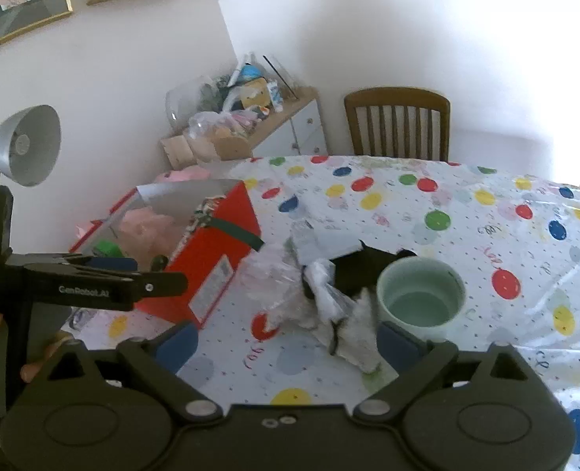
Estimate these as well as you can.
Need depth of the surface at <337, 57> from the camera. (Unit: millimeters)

1057 mm from the camera.

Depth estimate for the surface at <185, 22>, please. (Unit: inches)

It's 35.0 in away.

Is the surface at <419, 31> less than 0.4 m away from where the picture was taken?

No

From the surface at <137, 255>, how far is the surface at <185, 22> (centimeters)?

My estimate is 100.4 cm.

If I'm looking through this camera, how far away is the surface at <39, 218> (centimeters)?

About 55.9 cm.

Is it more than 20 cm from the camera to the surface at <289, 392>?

Yes

